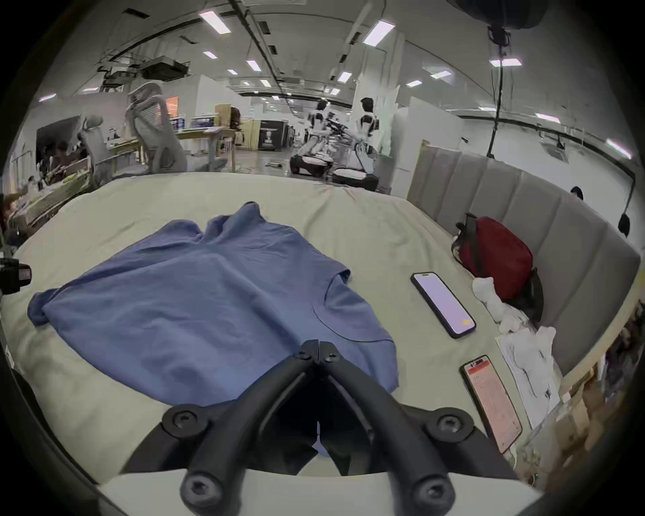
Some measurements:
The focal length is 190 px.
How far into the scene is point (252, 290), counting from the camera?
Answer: Approximately 23.7 cm.
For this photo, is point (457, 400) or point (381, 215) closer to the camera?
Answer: Point (457, 400).
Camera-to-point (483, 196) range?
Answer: Approximately 48.1 cm.
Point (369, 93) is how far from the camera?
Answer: Approximately 397.1 cm.
